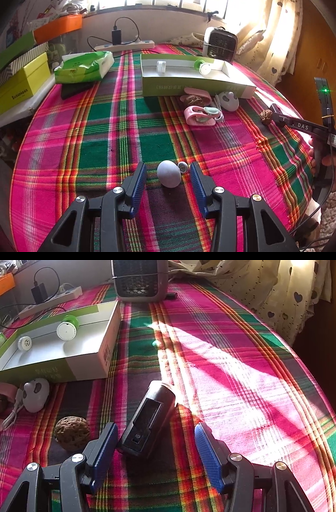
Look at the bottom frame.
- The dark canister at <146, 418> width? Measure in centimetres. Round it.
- 2 centimetres, roughly.
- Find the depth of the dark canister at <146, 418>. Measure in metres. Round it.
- 0.11 metres, roughly.
